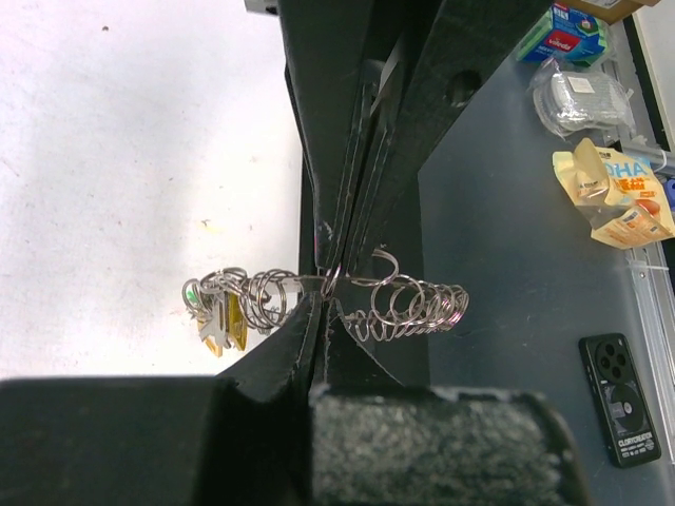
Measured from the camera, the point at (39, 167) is 16.4 inches away.
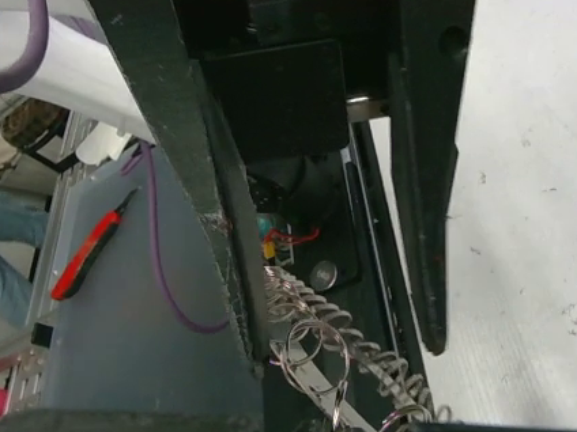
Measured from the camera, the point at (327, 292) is 19.5 inches away.
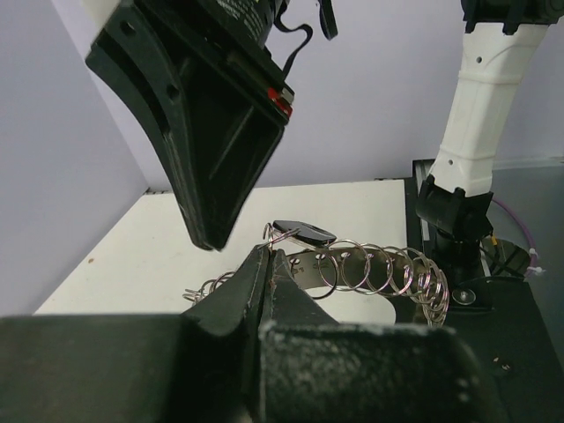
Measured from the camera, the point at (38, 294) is 27.4 inches away.
